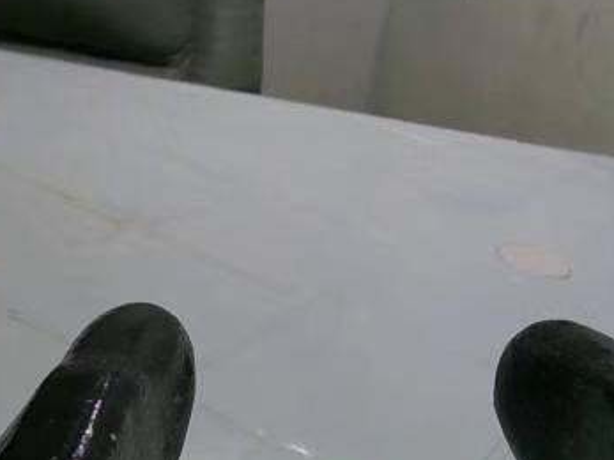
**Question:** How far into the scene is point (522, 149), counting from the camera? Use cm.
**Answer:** 79.9 cm.

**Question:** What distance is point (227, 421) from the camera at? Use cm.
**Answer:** 23.7 cm.

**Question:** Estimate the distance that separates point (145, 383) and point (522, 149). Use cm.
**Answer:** 77.0 cm.

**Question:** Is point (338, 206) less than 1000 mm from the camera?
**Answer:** Yes.

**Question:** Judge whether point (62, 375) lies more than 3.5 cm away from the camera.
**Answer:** Yes.

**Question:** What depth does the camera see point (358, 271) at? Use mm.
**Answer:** 386 mm.

